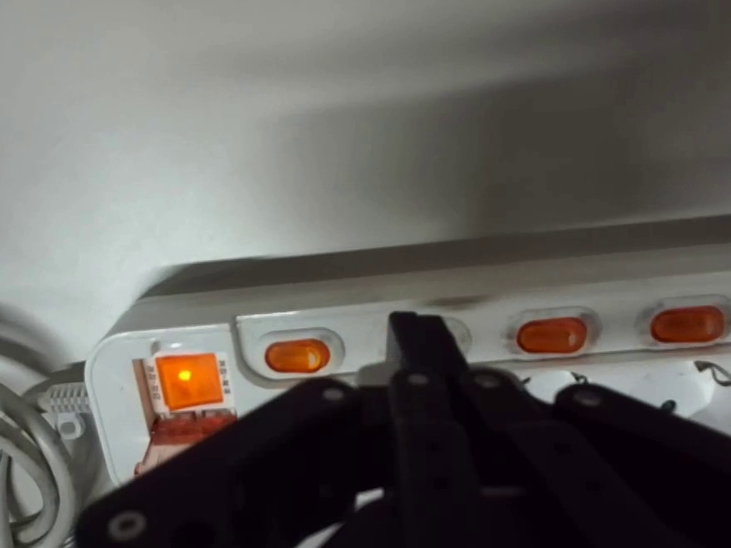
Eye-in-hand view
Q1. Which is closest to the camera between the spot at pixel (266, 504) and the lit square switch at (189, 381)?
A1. The spot at pixel (266, 504)

